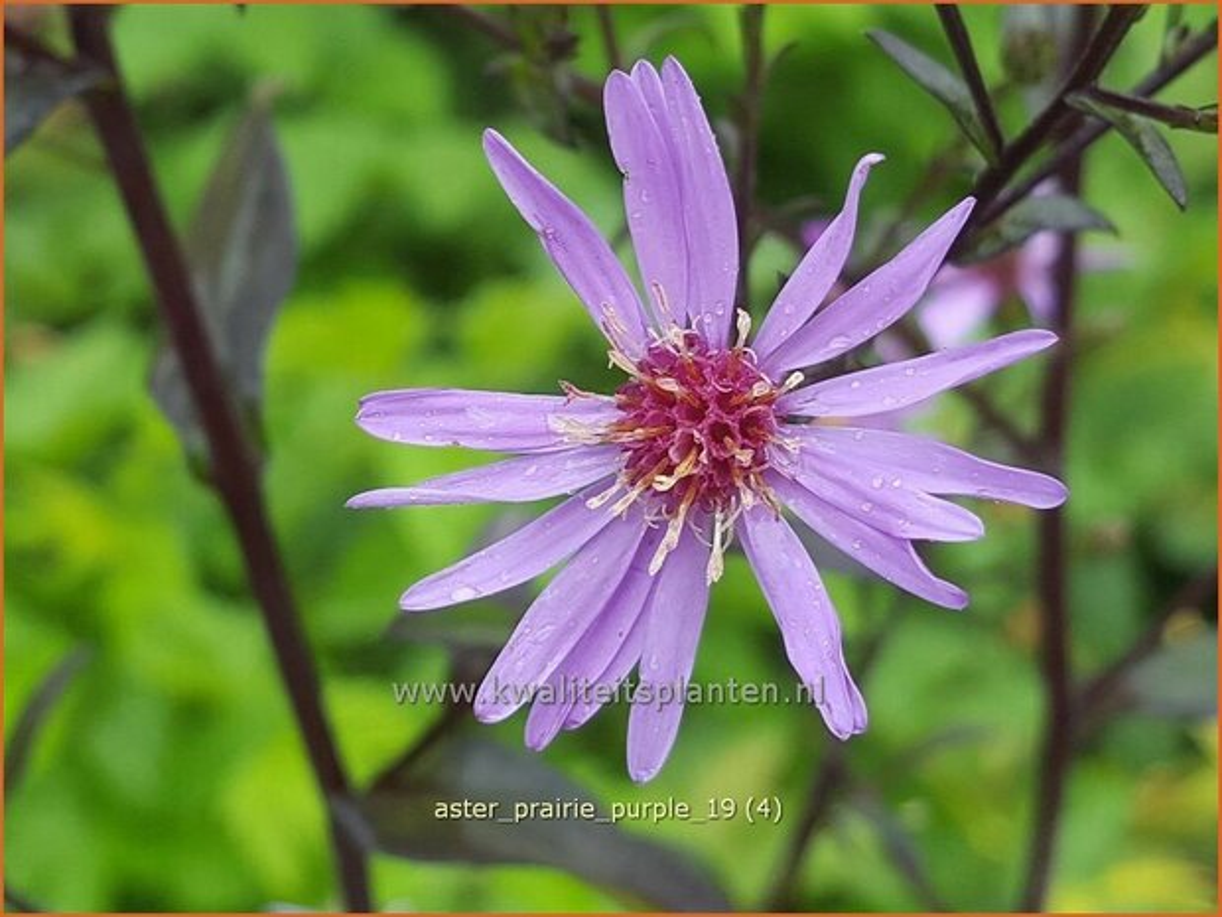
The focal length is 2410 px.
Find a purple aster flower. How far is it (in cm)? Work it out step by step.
Position in the image: (698, 438)
Edges: (539, 746), (876, 154)
Size in the image = √((876 − 539)² + (746 − 154)²) = 681 px
Actual size ≈ 3.3 cm
Depth = focal length × actual size ÷ size in the image = 2410 × 3.3 ÷ 681 = 11.7 cm
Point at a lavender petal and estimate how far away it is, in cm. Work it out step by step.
Position in the image: (704, 210)
Edges: (673, 58), (724, 344)
Size in the image = √((724 − 673)² + (344 − 58)²) = 291 px
Actual size ≈ 1.4 cm
Depth = focal length × actual size ÷ size in the image = 2410 × 1.4 ÷ 291 = 11.6 cm
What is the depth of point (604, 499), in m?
0.121
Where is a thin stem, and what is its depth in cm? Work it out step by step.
Position in the image: (1059, 561)
Edges: (1035, 908), (1083, 16)
Size in the image = √((1083 − 1035)² + (908 − 16)²) = 893 px
Actual size ≈ 6.2 cm
Depth = focal length × actual size ÷ size in the image = 2410 × 6.2 ÷ 893 = 16.7 cm
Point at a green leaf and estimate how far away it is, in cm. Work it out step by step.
Position in the image: (235, 267)
Edges: (196, 456), (267, 93)
Size in the image = √((267 − 196)² + (456 − 93)²) = 370 px
Actual size ≈ 2.4 cm
Depth = focal length × actual size ÷ size in the image = 2410 × 2.4 ÷ 370 = 15.6 cm
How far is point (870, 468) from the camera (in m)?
0.115
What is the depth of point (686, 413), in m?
0.124
